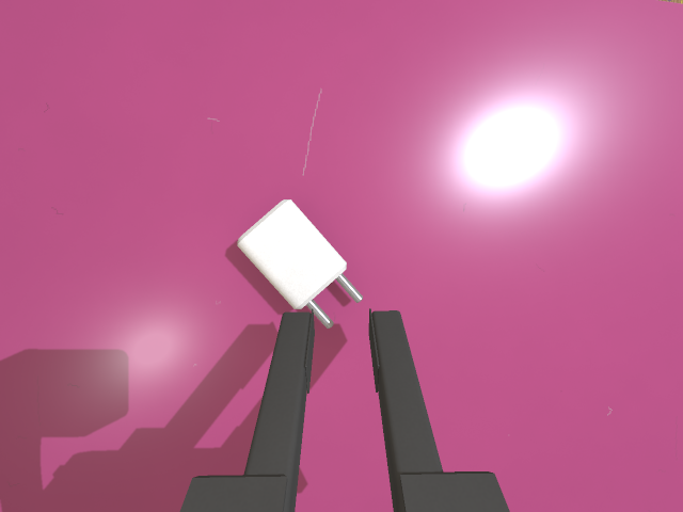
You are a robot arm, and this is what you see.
[request] does the camera sit more than 30 centimeters from the point at (339, 203)
[A] No
[B] Yes
[reply] A
[request] Which is closest to the camera between the point at (561, 26) and the charger @ (296, 257)?
[A] the charger @ (296, 257)
[B] the point at (561, 26)
[reply] A
[request] Please tell me the depth of the point at (393, 235) as seen from the camera.
[A] 35 centimeters
[B] 17 centimeters
[reply] B
[request] Has the point at (125, 121) got more than 24 centimeters of space between it and the camera?
[A] No
[B] Yes
[reply] A
[request] How far is the point at (383, 483) from where the picture was taken?
[A] 8 centimeters
[B] 17 centimeters
[reply] B
[request] How far from the point at (339, 203) is the charger @ (296, 257)?
[A] 4 centimeters
[B] 7 centimeters
[reply] A
